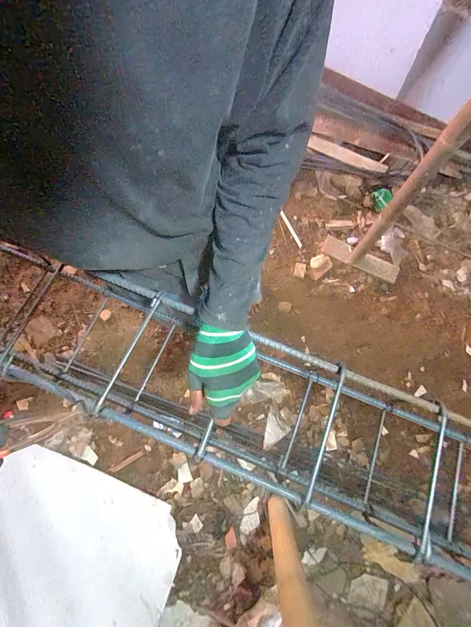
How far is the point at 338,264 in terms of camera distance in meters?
1.40

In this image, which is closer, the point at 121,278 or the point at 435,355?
the point at 121,278

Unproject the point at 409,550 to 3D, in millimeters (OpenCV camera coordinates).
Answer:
(228, 311, 371)

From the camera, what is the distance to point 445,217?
147.7 cm

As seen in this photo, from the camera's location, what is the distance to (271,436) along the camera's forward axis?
4.003 feet

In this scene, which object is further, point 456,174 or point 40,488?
point 456,174

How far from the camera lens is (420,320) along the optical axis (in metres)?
1.35

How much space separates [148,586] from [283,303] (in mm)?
1295

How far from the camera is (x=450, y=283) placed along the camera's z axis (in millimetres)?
1387

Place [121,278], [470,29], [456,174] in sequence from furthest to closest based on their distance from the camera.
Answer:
[456,174] → [470,29] → [121,278]

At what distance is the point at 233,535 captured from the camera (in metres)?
1.17

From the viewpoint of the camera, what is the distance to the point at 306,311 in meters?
1.36

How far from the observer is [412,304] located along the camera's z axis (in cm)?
136.5

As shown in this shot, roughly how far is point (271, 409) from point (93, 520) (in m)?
0.87

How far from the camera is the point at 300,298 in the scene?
138.2 centimetres

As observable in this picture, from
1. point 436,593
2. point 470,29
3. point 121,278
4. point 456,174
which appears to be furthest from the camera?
point 456,174

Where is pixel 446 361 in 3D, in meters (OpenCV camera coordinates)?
(0.975, 0.223, 1.308)

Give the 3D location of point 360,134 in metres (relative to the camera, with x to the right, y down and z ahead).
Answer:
(0.709, -1.014, 1.601)

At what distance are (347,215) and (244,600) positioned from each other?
1798 millimetres

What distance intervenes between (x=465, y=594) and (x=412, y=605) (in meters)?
0.20

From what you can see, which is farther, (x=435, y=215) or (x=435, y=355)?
(x=435, y=215)

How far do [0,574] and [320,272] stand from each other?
1.88 metres

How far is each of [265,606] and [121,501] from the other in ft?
2.30
